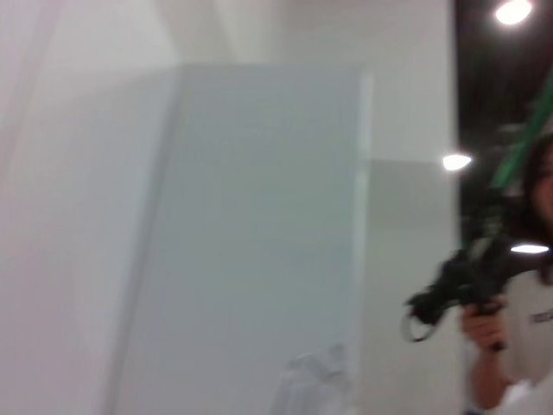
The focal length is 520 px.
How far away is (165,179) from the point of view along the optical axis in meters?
0.98

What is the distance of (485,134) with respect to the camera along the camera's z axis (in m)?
4.05

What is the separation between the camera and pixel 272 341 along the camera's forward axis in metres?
0.84

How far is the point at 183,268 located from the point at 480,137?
367.7 cm

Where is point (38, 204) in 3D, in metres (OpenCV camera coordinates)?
(-0.284, -0.006, 0.651)

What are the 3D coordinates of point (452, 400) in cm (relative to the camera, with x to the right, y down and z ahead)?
(53.2, 56.0, 155.4)

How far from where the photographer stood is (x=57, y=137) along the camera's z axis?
0.69 meters

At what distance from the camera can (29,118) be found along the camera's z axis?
2.066ft

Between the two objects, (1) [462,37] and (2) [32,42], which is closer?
(2) [32,42]

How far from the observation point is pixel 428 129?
195.8 centimetres

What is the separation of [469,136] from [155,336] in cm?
376.2

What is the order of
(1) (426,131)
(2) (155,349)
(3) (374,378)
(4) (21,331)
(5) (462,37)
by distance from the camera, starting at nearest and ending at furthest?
(4) (21,331)
(2) (155,349)
(3) (374,378)
(1) (426,131)
(5) (462,37)

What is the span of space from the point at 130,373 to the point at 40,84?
18.58 inches

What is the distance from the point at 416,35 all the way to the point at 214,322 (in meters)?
1.71

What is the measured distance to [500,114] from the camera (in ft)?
12.98

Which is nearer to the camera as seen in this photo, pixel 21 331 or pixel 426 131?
pixel 21 331

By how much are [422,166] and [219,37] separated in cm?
86.6

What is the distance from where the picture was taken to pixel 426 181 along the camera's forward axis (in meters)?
1.86

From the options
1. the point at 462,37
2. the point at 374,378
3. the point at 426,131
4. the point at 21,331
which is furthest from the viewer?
the point at 462,37

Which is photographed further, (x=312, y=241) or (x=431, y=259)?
(x=431, y=259)

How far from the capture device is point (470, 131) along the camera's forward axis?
411.6cm

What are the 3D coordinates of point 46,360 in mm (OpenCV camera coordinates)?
(-286, 194, 678)

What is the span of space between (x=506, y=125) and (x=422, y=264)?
2.61m
